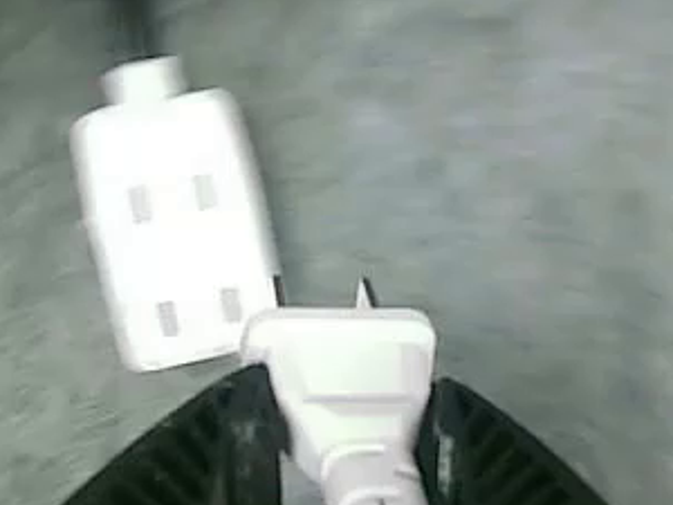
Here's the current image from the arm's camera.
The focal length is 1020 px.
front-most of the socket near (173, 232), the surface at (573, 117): The socket near (173, 232)
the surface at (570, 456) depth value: 0.242 metres
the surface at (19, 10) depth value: 0.197 metres
